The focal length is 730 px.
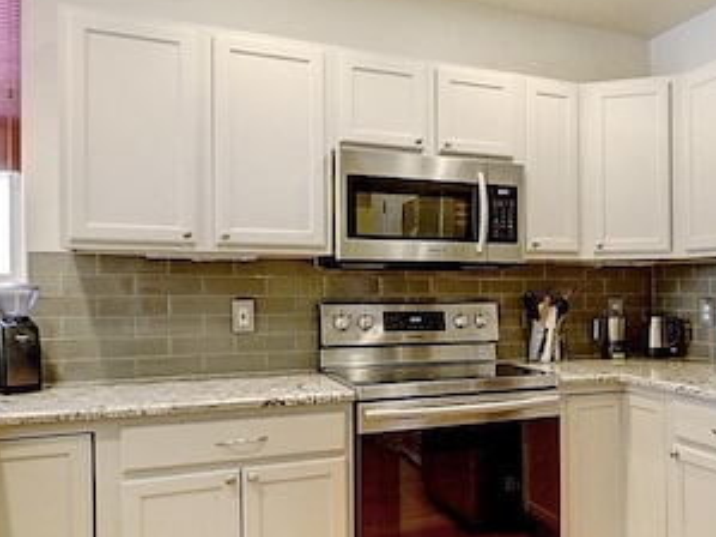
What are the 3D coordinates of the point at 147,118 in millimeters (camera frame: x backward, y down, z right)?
(-2682, -495, -673)

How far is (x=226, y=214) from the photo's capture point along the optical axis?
107 inches

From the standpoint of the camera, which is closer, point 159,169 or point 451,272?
point 159,169

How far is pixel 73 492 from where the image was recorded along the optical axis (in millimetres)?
2259

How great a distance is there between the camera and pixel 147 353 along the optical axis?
2903 millimetres

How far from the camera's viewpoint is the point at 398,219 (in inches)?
109

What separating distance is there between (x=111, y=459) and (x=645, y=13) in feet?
9.39

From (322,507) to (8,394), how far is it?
3.43ft

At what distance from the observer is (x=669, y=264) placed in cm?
333

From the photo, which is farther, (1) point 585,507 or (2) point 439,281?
(2) point 439,281

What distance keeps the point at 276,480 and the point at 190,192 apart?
3.37ft

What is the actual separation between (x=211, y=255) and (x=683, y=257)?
1.85m

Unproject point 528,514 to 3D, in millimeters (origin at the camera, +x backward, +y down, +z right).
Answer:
(-2592, 914, 630)

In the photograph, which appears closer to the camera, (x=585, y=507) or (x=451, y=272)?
(x=585, y=507)

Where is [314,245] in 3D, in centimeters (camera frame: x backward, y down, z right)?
(-276, -8, -14)

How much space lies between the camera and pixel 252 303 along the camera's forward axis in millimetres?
2996

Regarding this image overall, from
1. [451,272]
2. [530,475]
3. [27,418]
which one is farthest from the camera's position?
[451,272]

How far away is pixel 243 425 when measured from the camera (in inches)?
93.3

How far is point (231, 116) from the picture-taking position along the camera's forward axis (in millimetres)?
2730

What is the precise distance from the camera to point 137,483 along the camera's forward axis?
7.54 ft

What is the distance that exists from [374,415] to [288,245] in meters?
0.71

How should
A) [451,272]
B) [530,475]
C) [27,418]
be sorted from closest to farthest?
[27,418] < [530,475] < [451,272]

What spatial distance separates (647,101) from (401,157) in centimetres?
112
